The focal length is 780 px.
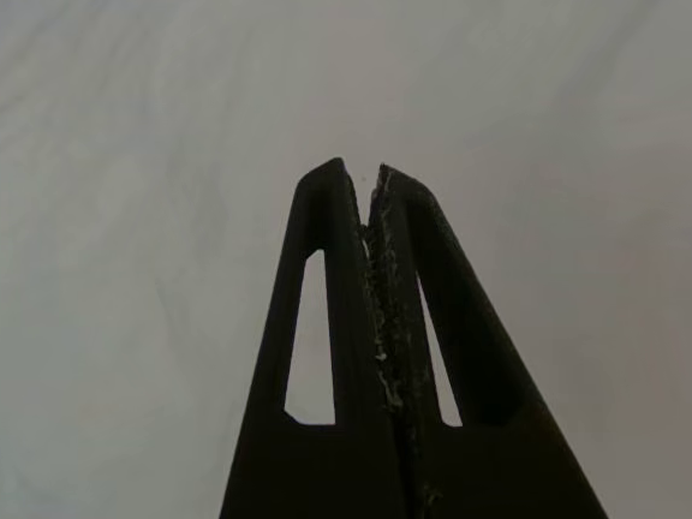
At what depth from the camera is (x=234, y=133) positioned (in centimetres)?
25.1

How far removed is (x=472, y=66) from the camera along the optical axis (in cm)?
22.5

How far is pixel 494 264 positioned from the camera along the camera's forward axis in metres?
0.22

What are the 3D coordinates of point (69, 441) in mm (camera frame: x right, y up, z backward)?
(-96, -62, -264)

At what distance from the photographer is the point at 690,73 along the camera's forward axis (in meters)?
0.20

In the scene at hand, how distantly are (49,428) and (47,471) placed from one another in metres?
0.01

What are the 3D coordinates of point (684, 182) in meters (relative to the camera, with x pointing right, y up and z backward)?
(0.086, 0.020, -0.200)

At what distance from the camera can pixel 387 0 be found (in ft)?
0.78

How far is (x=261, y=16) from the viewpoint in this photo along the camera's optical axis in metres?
0.25

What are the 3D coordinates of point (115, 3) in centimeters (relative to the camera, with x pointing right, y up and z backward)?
(-8.7, 9.7, -28.0)

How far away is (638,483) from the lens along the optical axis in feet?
0.66

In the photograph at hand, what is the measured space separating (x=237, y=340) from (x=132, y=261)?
5.0cm

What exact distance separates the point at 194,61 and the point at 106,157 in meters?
0.05

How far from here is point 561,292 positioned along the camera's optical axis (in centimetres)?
20.9

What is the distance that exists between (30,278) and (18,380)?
3.7 cm

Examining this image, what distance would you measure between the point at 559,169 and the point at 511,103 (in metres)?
0.02

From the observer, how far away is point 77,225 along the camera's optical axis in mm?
272

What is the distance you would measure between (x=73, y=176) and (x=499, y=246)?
156 millimetres
